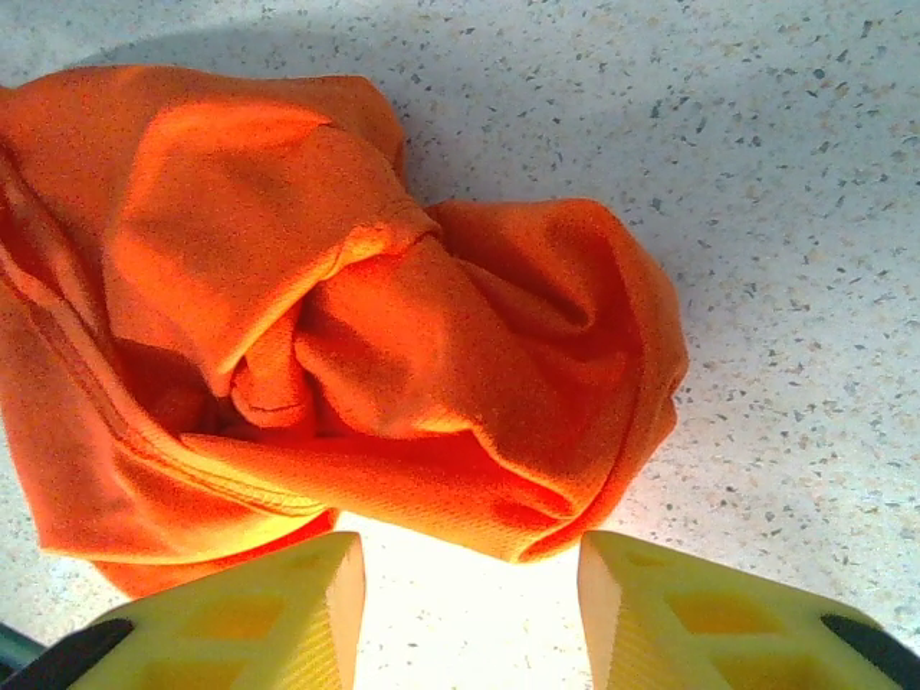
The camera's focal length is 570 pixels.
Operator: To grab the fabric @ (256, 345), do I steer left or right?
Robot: left
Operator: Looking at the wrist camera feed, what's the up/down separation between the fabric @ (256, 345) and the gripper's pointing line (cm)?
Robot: up by 0.2 cm
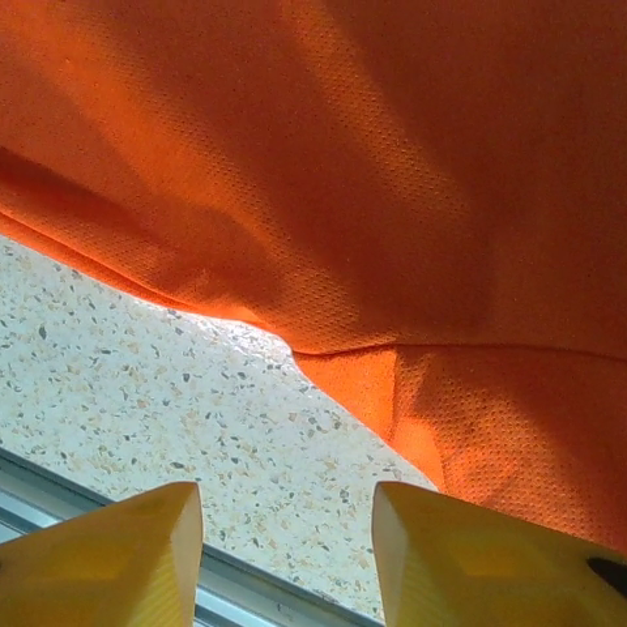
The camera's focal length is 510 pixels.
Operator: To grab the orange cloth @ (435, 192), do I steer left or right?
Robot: right
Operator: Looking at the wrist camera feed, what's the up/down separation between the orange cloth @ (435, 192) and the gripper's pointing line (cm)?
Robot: up by 4.4 cm
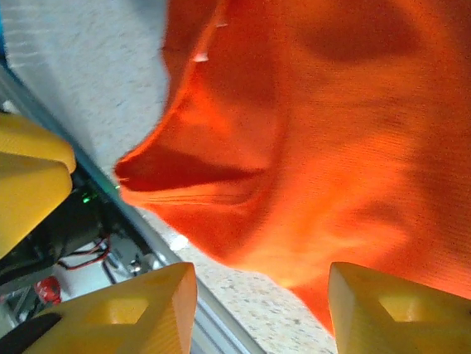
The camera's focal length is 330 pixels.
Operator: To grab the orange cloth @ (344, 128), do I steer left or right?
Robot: right
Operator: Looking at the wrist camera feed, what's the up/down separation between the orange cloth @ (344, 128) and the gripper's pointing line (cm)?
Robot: up by 3.2 cm
